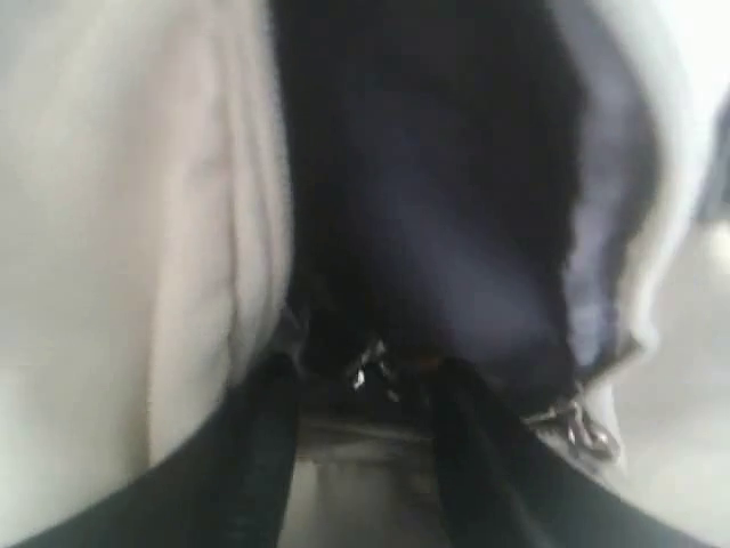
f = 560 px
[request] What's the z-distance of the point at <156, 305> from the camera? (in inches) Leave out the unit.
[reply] 3.8
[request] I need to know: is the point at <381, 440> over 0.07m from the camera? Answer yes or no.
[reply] yes
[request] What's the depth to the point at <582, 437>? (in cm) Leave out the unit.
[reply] 12.6
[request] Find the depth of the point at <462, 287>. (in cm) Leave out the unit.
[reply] 11.3
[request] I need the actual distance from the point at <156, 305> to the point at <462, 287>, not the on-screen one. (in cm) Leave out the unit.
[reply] 5.8
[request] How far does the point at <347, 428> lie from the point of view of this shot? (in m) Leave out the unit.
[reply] 0.118
